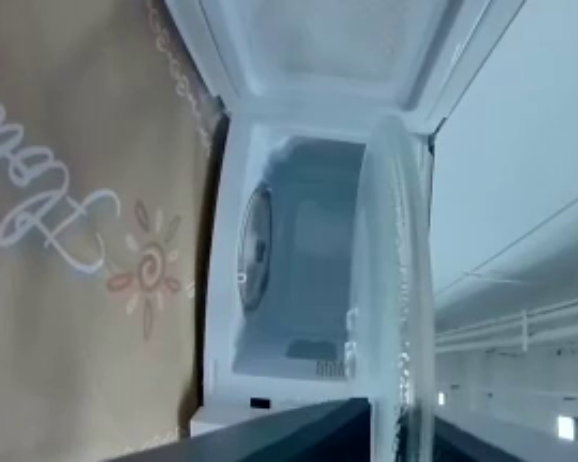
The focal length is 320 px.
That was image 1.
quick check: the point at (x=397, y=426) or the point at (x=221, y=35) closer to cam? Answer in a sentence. The point at (x=397, y=426) and the point at (x=221, y=35) differ in depth, and the closer of them is the point at (x=397, y=426).
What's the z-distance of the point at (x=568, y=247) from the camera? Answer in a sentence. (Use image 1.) The distance from the camera to the point at (x=568, y=247) comes out to 1633 millimetres.
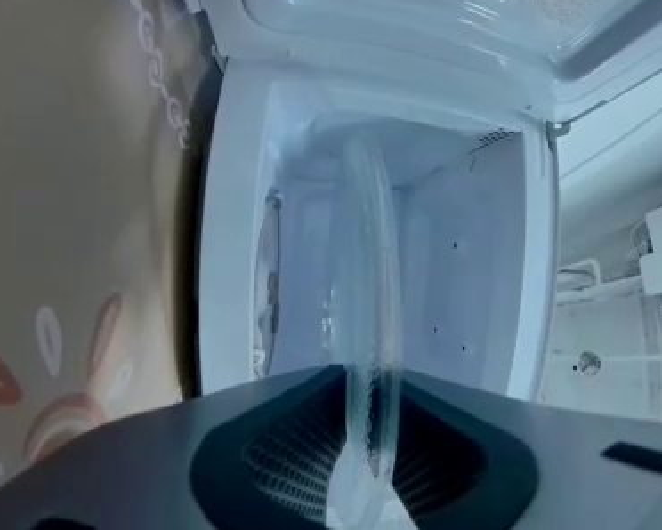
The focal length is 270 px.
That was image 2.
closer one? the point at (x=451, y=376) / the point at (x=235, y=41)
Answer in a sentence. From the camera's viewpoint, the closer of the point at (x=451, y=376) and the point at (x=235, y=41) is the point at (x=235, y=41).
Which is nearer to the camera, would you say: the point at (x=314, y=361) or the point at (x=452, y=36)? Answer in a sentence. Between the point at (x=314, y=361) and the point at (x=452, y=36), the one closer to the camera is the point at (x=452, y=36).
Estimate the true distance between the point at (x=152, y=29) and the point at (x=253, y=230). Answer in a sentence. The vector from the point at (x=152, y=29) to the point at (x=253, y=230) has a length of 107 millimetres.
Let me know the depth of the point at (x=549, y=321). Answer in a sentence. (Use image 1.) The distance from the camera to the point at (x=549, y=321) comes out to 2042 millimetres.
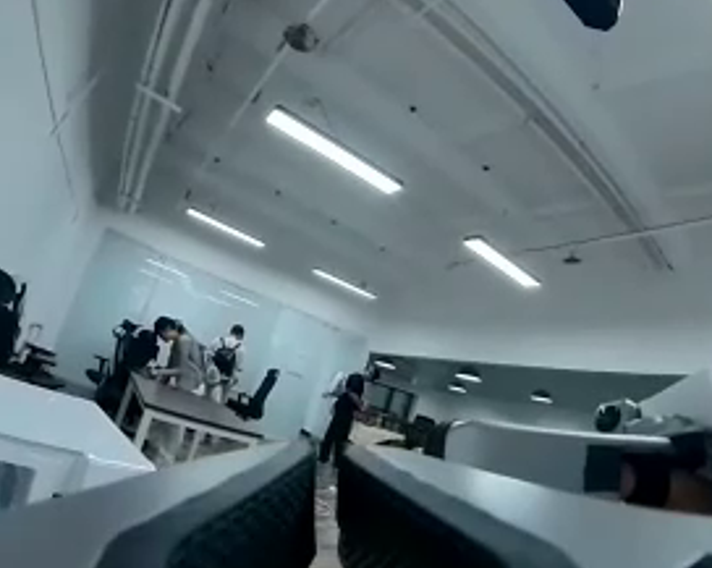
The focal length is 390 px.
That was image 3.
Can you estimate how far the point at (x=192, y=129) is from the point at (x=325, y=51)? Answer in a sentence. The distance of the point at (x=325, y=51) from the point at (x=192, y=129) is about 2293 millimetres.
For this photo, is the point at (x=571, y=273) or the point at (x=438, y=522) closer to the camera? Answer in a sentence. Comparing the point at (x=571, y=273) and the point at (x=438, y=522), the smaller distance from the camera belongs to the point at (x=438, y=522).
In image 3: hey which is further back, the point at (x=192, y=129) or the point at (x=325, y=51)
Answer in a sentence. From the camera's viewpoint, the farther of the point at (x=192, y=129) and the point at (x=325, y=51) is the point at (x=192, y=129).
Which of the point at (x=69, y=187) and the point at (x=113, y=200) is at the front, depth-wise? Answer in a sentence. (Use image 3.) Between the point at (x=69, y=187) and the point at (x=113, y=200), the one more in the foreground is the point at (x=69, y=187).
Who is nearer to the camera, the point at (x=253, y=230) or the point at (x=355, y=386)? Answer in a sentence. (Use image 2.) Between the point at (x=253, y=230) and the point at (x=355, y=386), the one closer to the camera is the point at (x=355, y=386).
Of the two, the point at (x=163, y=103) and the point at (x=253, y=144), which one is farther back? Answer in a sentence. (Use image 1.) Depth comparison of the point at (x=163, y=103) and the point at (x=253, y=144): the farther is the point at (x=253, y=144).
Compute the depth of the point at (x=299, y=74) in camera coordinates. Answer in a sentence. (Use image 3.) The point at (x=299, y=74) sits 3117 millimetres from the camera.
